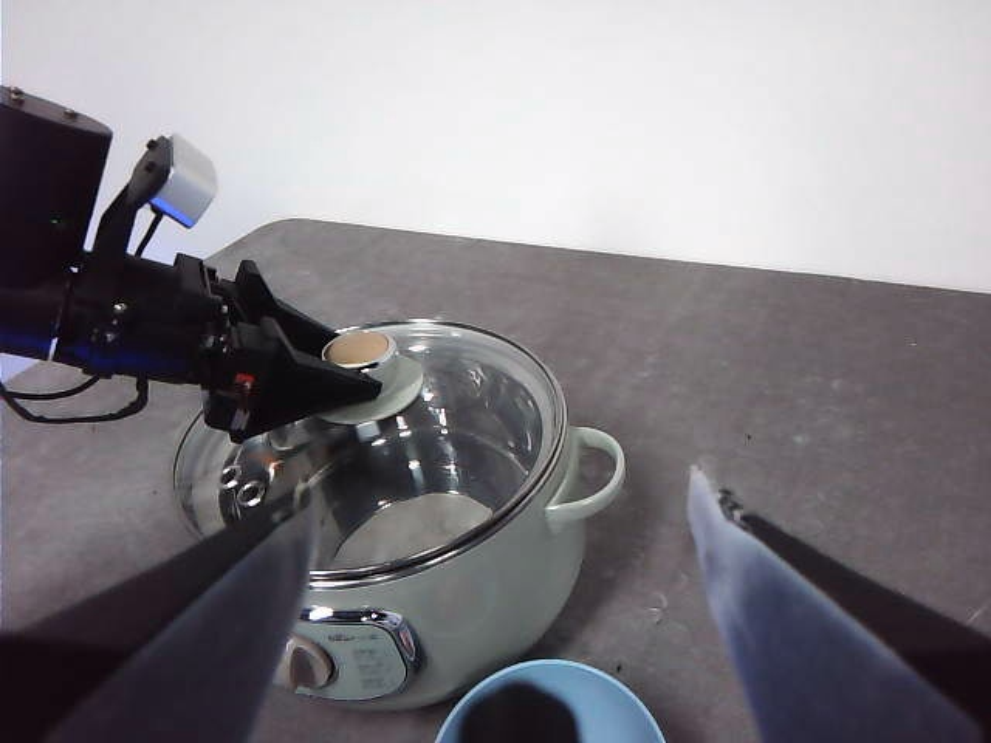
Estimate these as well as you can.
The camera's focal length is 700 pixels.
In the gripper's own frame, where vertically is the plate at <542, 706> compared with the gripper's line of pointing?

In the gripper frame, the vertical correction needed to align with the plate at <542, 706> is 23.9 cm down.

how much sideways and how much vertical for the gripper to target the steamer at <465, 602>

In its own frame, the gripper should go toward the steamer at <465, 602> by 2.1 cm to the left and 17.0 cm down.

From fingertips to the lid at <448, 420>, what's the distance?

The separation between the fingertips and the lid at <448, 420> measures 37.7 cm.

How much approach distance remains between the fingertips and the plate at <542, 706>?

The approach depth from the fingertips to the plate at <542, 706> is about 17.6 cm.

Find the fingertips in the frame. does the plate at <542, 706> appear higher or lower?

In the frame, the plate at <542, 706> appears lower than the fingertips.

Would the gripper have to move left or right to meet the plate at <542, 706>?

To bring the tool in line with the plate at <542, 706>, nudge it right.

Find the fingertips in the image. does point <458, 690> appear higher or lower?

In the image, point <458, 690> appears lower than the fingertips.

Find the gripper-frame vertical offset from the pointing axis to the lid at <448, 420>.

The TCP, moving up or down in the gripper's own frame to center on the lid at <448, 420>, needs to go 14.6 cm down.

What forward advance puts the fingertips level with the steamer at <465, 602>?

Depth-wise, along the approach, the steamer at <465, 602> lies in front of the fingers by 17.7 cm.

